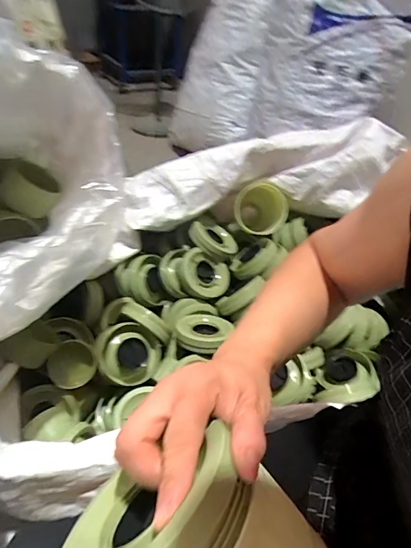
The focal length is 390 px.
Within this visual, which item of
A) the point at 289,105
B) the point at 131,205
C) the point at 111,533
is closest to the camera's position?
the point at 111,533

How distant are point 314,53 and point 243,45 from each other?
0.734m

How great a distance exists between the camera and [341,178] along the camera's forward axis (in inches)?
42.68

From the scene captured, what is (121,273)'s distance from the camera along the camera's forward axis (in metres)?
1.011

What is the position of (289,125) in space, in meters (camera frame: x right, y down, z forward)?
(0.352, -0.620, 1.637)

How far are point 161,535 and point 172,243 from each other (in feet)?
3.057

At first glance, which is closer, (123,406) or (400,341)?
(400,341)

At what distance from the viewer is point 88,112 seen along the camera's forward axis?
0.700 meters

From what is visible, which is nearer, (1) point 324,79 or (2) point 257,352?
(2) point 257,352

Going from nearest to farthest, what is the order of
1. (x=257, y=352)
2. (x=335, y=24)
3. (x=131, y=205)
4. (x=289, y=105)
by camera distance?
1. (x=257, y=352)
2. (x=131, y=205)
3. (x=335, y=24)
4. (x=289, y=105)

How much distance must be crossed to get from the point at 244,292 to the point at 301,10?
1.238 m

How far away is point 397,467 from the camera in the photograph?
28.1 centimetres

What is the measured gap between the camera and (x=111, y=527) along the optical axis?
256 mm

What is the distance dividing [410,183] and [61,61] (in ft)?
1.859

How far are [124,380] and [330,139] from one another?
0.832 meters

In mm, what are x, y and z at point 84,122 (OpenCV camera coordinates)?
(-219, -273, 709)

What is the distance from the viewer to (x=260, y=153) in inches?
40.57

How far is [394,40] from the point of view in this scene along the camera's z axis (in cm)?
154.3

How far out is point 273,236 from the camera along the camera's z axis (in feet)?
3.721

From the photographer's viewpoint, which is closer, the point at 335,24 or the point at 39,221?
the point at 39,221

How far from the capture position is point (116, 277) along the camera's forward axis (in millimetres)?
1008

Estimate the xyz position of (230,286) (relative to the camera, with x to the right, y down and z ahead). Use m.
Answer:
(0.067, 0.034, 1.044)

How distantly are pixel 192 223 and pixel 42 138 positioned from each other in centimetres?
46.6
